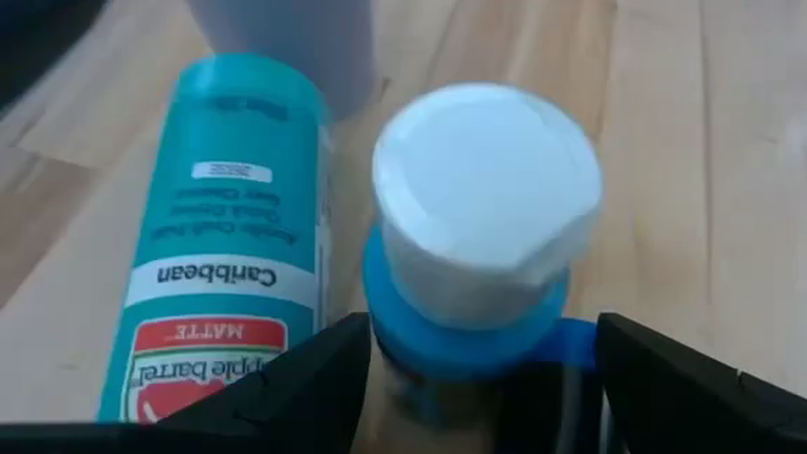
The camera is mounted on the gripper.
**Question:** Suppose you trimmed away the right half of the picture. Would most of the teal tube remain?
**Answer:** Yes

**Question:** Consider two statements: the teal tube is to the right of the white cap near (x=487, y=174), and the teal tube is to the left of the white cap near (x=487, y=174). Which statement fails, the first claim or the second claim?
**Answer:** The first claim

**Question:** Switching sharp focus from the teal tube to the white cap near (x=487, y=174), should the focus distance move farther or nearer?
**Answer:** Nearer

**Question:** If y grows downward from the top of the photo, does the teal tube have a bigger y than the white cap near (x=487, y=174)?
**Answer:** Yes

